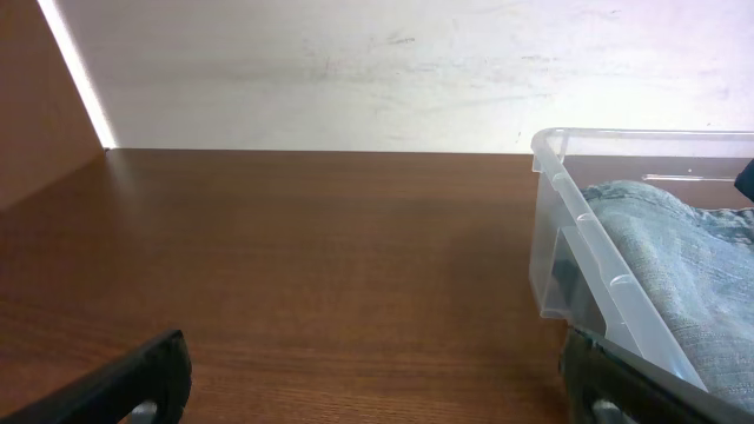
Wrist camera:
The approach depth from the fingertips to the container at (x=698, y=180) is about 0.235 m.
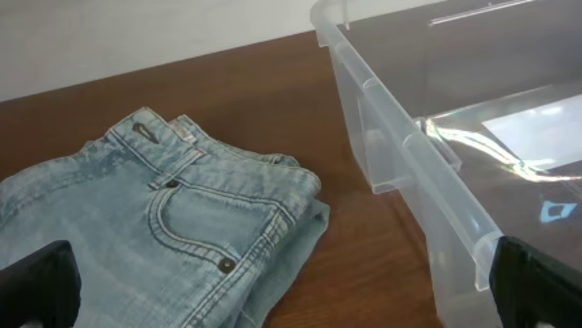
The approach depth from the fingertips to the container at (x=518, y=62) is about 0.301 m.
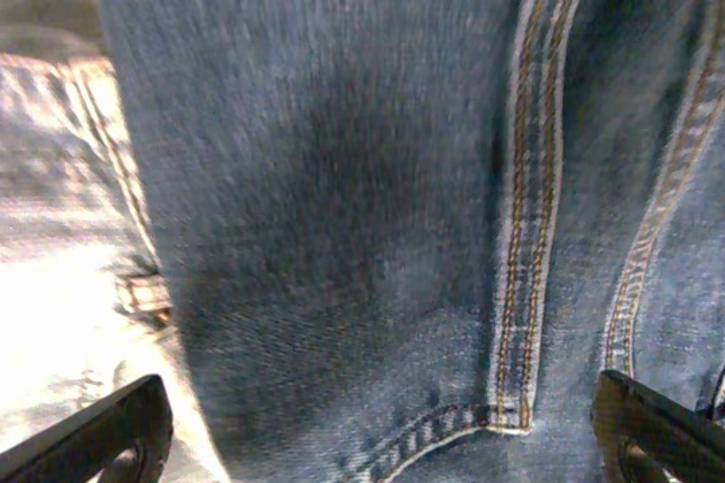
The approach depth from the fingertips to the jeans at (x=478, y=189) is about 0.041 m.
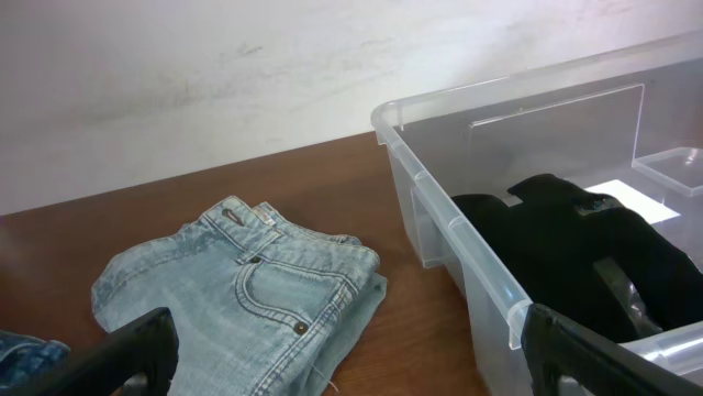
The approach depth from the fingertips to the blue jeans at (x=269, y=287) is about 0.166 m.
